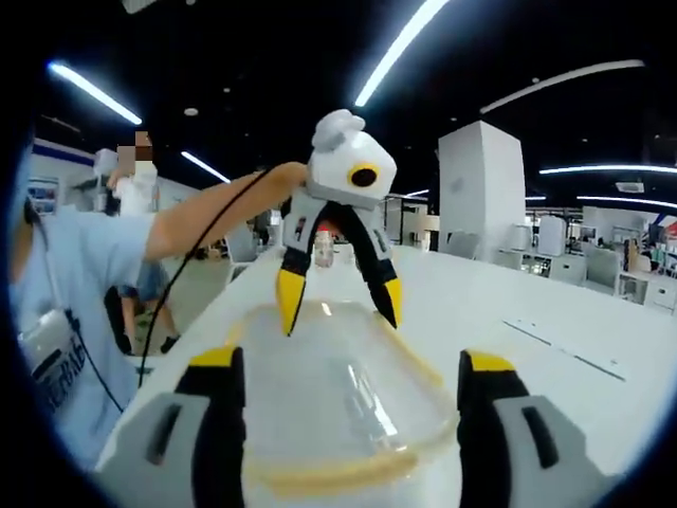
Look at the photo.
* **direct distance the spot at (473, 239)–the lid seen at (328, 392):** 1864 mm
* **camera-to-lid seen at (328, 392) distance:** 199 mm
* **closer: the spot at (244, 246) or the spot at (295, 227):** the spot at (295, 227)
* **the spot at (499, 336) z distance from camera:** 300 mm
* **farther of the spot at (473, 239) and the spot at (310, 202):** the spot at (473, 239)
